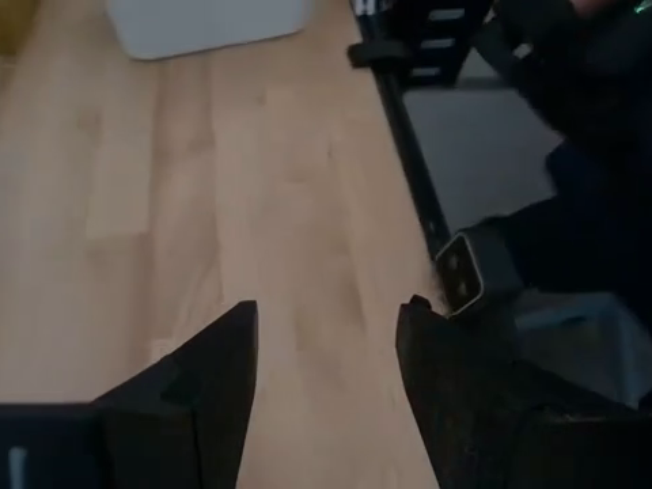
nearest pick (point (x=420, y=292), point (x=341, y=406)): Point (x=341, y=406)
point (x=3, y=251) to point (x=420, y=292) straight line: 29.5 cm
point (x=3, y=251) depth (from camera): 29.0 cm
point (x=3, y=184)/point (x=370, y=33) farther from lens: Point (x=370, y=33)
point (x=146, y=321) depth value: 28.0 cm
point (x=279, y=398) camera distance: 26.8 cm
